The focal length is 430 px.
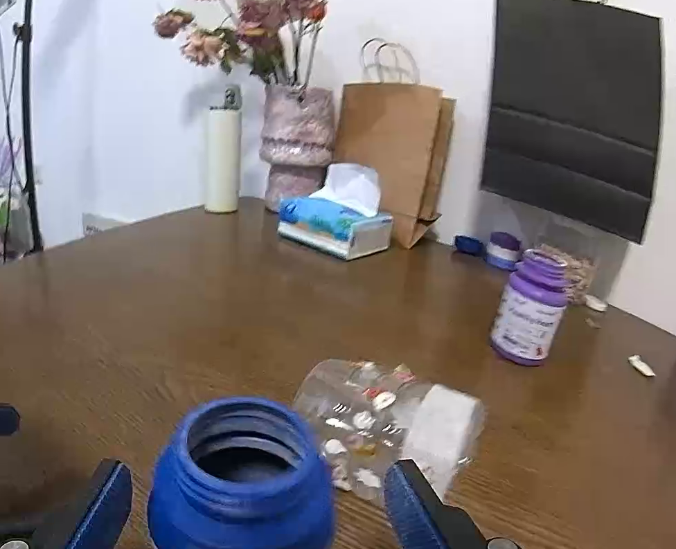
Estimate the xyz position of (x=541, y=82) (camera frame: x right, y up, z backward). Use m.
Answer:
(0.290, 0.273, -0.502)

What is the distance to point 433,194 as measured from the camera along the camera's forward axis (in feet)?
2.241

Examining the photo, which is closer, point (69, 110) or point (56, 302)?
point (56, 302)

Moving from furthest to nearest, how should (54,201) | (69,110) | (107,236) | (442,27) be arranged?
(54,201), (69,110), (442,27), (107,236)

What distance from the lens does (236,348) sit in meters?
0.335

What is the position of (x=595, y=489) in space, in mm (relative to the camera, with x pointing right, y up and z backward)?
(191, -136, -234)

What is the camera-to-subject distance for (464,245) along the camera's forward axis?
70.9cm

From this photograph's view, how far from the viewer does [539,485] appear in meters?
0.235

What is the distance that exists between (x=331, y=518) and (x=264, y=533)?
25mm

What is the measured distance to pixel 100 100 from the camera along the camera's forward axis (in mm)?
1102

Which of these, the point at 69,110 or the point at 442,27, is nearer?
the point at 442,27

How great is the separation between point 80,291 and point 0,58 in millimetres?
1948

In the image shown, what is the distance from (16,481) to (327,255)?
1.545ft

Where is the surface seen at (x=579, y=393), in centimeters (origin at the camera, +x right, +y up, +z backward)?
(23.5, -9.9, -34.9)

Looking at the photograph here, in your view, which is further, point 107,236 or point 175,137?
point 175,137

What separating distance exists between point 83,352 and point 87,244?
11.90 inches

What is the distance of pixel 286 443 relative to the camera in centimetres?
12.0

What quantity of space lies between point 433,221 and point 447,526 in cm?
65.6

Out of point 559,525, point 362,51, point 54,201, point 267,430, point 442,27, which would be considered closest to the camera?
point 267,430

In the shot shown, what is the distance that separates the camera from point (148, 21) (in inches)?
36.49

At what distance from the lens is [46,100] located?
1242mm

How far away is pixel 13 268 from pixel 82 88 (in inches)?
39.57

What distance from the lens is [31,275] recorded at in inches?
16.58
